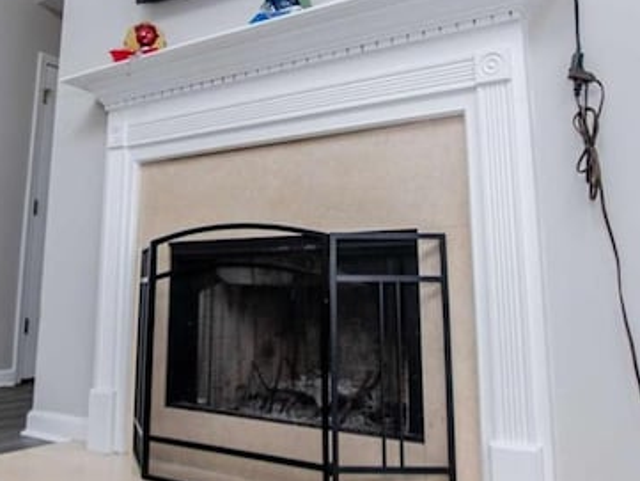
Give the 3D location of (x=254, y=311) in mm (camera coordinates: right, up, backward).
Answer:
(-188, -212, -1570)

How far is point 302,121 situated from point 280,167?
0.48 ft

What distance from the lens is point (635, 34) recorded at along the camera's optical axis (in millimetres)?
1124

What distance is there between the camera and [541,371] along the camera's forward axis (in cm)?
110

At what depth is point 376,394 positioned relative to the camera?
1318 mm

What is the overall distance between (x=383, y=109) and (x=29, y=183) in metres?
2.77

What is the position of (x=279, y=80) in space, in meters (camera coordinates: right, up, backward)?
(-0.11, 0.46, -1.58)

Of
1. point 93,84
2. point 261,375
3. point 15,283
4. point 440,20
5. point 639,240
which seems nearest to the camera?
point 639,240

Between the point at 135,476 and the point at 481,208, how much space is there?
1.21 m

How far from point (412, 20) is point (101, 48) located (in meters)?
1.39

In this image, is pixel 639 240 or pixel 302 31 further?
pixel 302 31

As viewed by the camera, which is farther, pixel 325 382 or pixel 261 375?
pixel 261 375

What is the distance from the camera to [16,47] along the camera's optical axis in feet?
11.2

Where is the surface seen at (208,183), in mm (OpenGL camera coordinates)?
(-347, 175, -1721)

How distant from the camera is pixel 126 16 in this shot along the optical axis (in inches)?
83.9

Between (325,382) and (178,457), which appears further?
(178,457)

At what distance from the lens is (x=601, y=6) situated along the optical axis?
1.17 meters

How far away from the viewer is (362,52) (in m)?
1.42

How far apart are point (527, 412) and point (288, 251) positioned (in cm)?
70

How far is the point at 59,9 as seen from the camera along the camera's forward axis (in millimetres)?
3612

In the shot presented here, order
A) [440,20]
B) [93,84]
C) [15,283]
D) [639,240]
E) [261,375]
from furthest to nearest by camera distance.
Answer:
[15,283] → [93,84] → [261,375] → [440,20] → [639,240]

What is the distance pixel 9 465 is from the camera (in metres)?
1.60

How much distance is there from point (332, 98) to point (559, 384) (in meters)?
0.92
